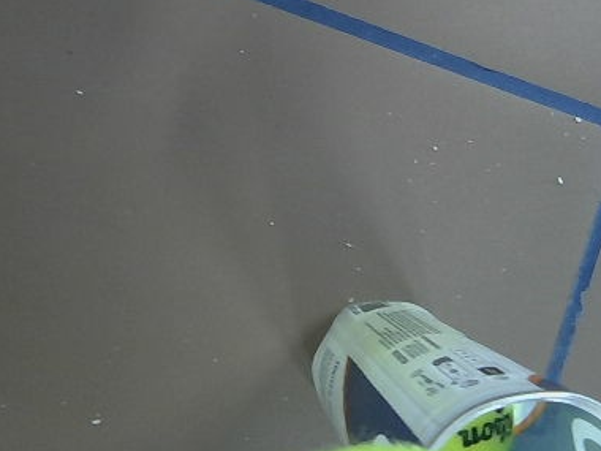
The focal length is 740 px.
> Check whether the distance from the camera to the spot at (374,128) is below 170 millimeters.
No.
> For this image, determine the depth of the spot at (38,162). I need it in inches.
15.5 inches.
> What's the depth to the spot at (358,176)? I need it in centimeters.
41.2 centimeters.
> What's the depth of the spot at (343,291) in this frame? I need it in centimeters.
41.4 centimeters.
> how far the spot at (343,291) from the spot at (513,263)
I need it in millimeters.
101 millimeters.
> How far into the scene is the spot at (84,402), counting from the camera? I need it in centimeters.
40.1 centimeters.
